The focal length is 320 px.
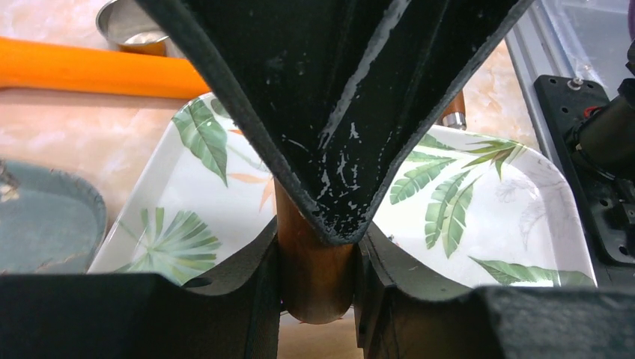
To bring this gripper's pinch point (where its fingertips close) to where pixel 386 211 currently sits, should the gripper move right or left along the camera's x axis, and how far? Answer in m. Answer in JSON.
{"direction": "right", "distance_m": 0.047}

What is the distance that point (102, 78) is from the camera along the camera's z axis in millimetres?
253

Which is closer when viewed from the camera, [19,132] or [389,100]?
[389,100]

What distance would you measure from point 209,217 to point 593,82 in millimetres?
408

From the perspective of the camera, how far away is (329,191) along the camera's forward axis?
0.075 m

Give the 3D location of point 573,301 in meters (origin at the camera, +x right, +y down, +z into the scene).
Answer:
(0.025, 0.012, 0.032)

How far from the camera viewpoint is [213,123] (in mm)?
265

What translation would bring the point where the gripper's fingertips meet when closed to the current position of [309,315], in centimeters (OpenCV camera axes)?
(-0.5, 2.9, -3.5)

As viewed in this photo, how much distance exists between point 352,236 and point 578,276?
22.7 cm

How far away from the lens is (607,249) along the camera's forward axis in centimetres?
24.1

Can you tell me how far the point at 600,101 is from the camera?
1.068 ft

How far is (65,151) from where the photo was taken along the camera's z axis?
23.8 centimetres

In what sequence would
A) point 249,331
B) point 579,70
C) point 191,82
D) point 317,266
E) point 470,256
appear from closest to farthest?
1. point 249,331
2. point 317,266
3. point 470,256
4. point 191,82
5. point 579,70

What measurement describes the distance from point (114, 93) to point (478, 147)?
310mm

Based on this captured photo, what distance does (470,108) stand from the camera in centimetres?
31.1

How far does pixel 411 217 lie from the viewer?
24.4 cm

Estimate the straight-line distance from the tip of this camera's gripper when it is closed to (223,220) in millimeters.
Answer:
103

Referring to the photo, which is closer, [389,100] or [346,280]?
[389,100]

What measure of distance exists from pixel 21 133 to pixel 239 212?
18.0cm

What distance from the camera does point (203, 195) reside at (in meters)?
0.233

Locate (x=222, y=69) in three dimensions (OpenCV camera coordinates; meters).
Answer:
(-0.015, -0.017, 0.049)

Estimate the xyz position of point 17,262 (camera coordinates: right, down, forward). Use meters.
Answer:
(-0.187, 0.051, 0.196)

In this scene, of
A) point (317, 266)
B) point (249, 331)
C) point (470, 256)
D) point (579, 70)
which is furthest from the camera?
point (579, 70)

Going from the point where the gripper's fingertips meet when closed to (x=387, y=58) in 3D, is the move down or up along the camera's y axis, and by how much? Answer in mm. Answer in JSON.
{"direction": "up", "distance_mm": 42}

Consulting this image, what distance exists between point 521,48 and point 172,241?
414 millimetres

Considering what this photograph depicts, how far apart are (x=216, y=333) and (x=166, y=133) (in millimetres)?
230

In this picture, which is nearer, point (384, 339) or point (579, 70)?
point (384, 339)
